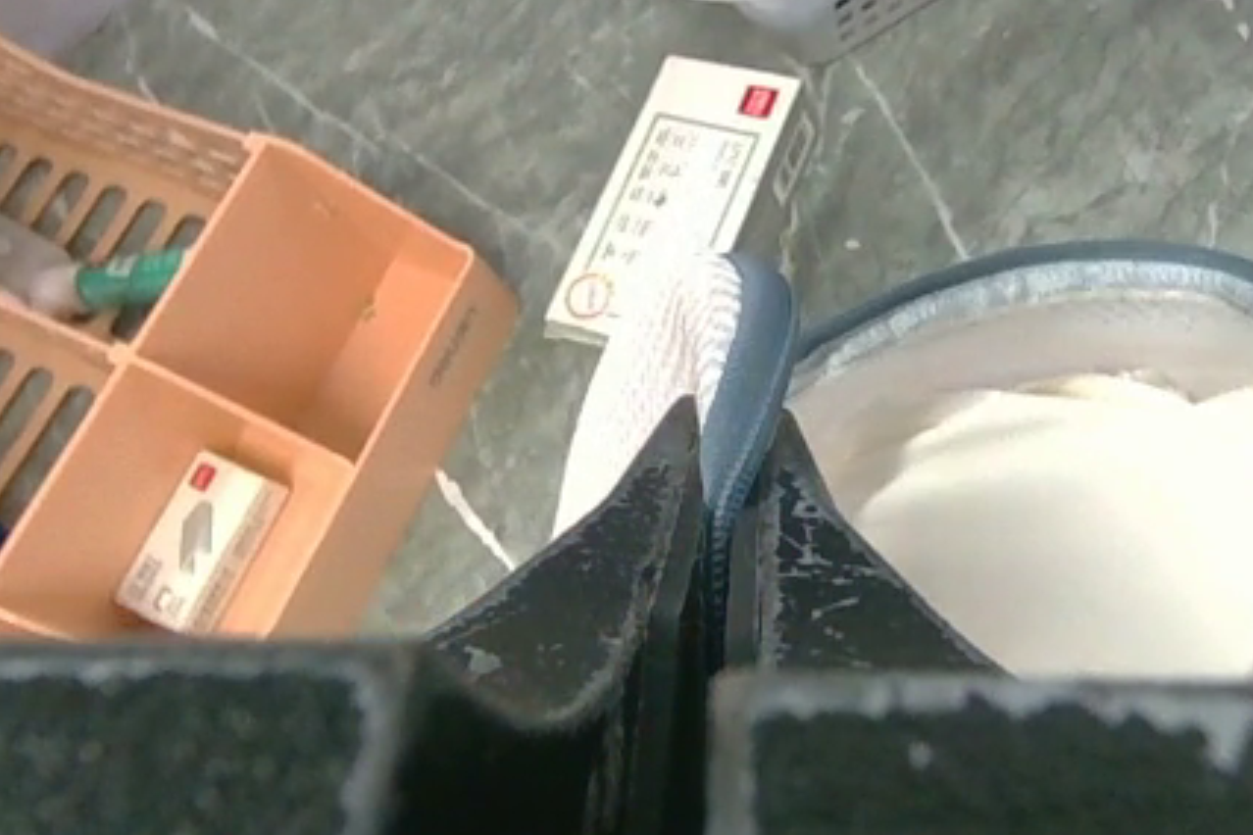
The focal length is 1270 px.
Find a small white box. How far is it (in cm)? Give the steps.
Position in the image: (213, 524)
Endpoints: (156, 520), (244, 569)
Size in the image = sqrt((244 - 156)^2 + (569 - 520)^2) = 101 px
True size ≈ 3.4 cm
Distance = focal length * true size / size in the image = 1270 * 3.4 / 101 = 42.8 cm
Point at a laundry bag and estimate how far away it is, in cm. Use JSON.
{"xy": [992, 398], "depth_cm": 30.2}
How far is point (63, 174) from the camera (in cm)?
54.7
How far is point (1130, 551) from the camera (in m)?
0.288
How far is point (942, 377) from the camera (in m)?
0.296
